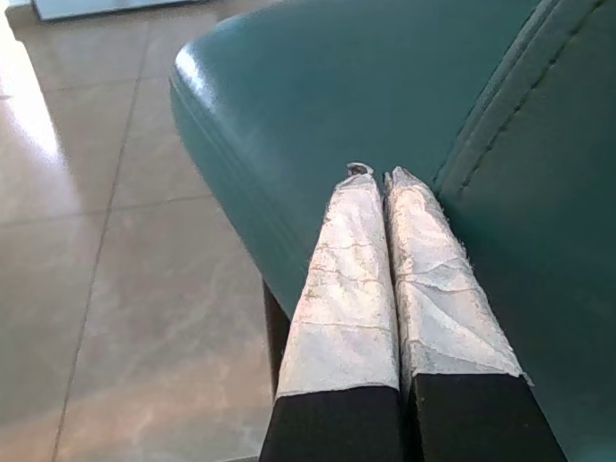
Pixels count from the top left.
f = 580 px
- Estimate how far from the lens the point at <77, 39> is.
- The distance from the camera to the point at <77, 39> comes out to 1.932 metres.
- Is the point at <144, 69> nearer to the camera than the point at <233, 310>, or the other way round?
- The point at <233, 310> and the point at <144, 69> differ in depth, and the closer of them is the point at <233, 310>.
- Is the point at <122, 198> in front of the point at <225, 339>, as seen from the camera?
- no
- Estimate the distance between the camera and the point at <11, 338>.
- The point at <11, 338> sits 1.015 metres from the camera.
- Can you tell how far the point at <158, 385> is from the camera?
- The photo places the point at <158, 385> at a depth of 0.919 metres.
